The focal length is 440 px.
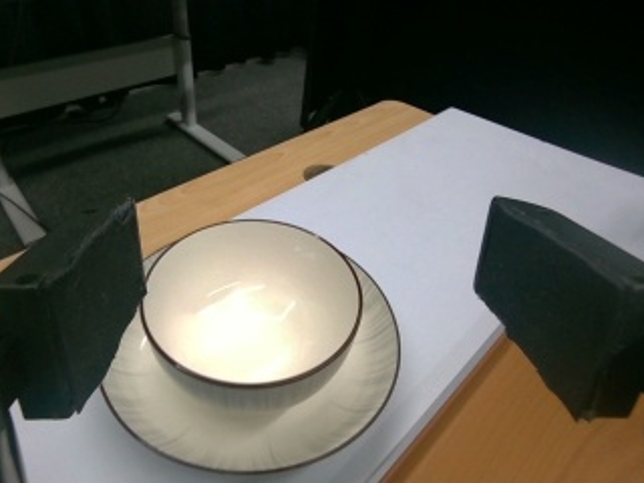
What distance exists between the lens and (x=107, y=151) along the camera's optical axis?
1703 millimetres

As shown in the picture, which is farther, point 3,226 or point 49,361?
point 3,226

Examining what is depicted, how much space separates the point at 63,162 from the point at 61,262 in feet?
6.08

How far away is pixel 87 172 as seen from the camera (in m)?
1.58

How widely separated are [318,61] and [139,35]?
0.93m

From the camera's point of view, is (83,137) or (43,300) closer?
(43,300)

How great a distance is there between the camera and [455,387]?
28.3 centimetres

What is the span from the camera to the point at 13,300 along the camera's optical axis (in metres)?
0.06

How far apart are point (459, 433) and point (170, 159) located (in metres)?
1.66

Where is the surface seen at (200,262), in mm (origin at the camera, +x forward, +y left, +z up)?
(259, 74, -13)

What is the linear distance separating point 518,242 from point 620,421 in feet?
0.84

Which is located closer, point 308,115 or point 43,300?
point 43,300

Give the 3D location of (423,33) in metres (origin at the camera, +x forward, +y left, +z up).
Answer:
(1.200, -0.270, 0.560)

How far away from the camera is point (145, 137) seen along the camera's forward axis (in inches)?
71.98

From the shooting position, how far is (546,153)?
21.24 inches

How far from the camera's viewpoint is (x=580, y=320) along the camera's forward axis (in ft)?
0.24

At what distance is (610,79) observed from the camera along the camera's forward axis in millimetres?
893
